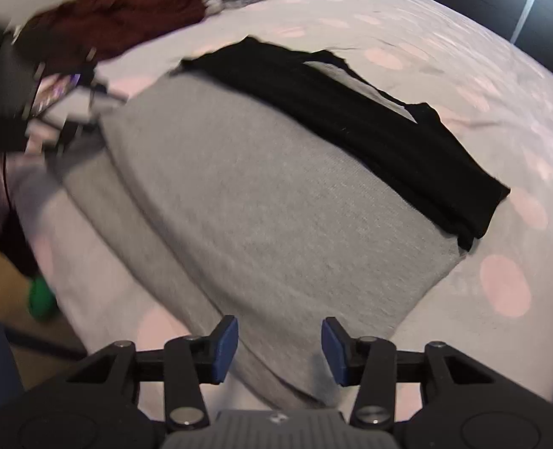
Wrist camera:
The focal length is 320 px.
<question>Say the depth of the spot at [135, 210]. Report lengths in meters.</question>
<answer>~0.252 meters</answer>
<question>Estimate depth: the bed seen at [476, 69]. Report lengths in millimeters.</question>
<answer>~577 millimeters</answer>
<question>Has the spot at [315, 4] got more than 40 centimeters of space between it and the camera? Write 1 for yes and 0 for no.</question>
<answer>1</answer>
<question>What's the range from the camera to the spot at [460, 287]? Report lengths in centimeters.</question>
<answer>~24.0 centimeters</answer>
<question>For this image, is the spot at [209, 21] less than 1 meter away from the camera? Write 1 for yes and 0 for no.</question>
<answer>1</answer>
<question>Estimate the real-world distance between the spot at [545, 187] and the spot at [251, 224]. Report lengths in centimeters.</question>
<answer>~44.4 centimeters</answer>
